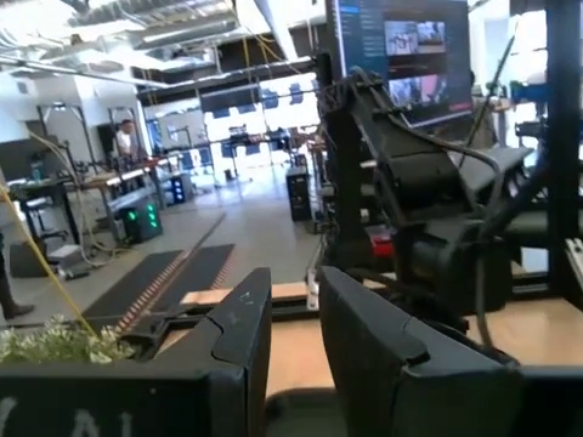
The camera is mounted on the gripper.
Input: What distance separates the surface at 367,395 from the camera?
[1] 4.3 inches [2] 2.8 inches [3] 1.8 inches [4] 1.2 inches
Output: [2] 2.8 inches
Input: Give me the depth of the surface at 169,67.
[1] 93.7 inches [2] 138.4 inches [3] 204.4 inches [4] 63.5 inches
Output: [3] 204.4 inches
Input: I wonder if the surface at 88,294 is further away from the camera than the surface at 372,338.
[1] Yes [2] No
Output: [1] Yes
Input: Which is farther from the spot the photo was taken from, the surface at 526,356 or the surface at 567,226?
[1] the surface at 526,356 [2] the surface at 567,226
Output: [2] the surface at 567,226
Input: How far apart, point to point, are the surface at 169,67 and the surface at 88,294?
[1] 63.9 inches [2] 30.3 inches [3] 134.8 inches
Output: [3] 134.8 inches
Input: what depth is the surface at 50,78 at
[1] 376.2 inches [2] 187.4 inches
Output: [2] 187.4 inches
